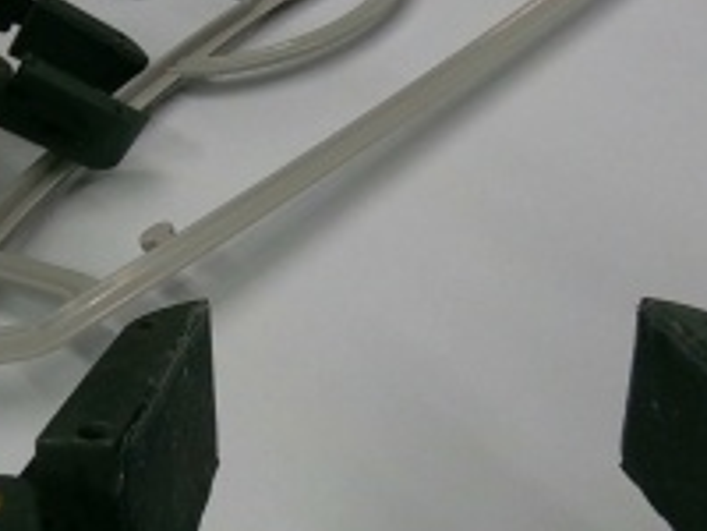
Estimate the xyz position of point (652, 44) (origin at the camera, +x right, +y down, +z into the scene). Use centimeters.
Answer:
(10.1, -7.5, 26.3)

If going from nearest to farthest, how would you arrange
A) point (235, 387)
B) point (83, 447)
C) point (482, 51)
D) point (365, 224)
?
1. point (83, 447)
2. point (235, 387)
3. point (365, 224)
4. point (482, 51)

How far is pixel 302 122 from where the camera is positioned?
0.848 feet

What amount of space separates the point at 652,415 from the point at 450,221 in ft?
0.416

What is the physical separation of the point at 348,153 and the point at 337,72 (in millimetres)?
48

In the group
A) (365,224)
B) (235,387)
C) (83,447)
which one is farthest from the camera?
(365,224)

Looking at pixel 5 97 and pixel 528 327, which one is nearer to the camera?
pixel 528 327

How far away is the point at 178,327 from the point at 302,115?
17.8 centimetres

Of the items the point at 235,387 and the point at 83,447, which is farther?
the point at 235,387

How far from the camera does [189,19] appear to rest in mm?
312

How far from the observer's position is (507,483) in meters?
0.165

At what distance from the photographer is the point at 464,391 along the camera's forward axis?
18.1cm

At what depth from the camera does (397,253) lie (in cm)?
21.4

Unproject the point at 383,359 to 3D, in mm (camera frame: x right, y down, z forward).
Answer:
(7, 23, 191)

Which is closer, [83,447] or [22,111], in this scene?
[83,447]

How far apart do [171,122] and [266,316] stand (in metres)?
0.097

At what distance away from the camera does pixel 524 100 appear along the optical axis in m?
0.251

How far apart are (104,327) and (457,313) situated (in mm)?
95

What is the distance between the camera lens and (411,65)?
271mm

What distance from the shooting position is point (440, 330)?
194 millimetres

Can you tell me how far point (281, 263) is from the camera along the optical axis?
8.54 inches

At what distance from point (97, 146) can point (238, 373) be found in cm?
9.4

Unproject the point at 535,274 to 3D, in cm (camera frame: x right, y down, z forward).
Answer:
(4.8, 0.2, 20.3)
